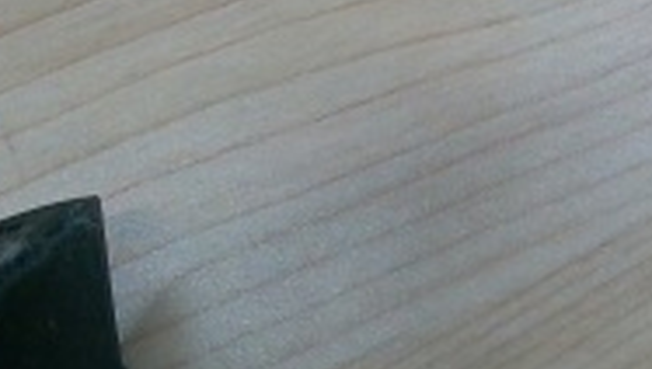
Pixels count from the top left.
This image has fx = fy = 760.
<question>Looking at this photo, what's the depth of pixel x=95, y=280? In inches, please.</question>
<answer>Looks like 3.3 inches.</answer>
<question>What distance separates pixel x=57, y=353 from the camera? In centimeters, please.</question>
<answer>7.7 centimeters from the camera.</answer>
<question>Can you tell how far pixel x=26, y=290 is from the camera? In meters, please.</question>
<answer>Looks like 0.073 meters.</answer>
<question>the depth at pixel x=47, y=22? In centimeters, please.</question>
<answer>I'd say 12.5 centimeters.</answer>
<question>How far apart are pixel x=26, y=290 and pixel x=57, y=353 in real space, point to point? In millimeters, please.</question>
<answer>They're about 8 millimeters apart.</answer>
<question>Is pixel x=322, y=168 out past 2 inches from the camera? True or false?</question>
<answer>True.</answer>
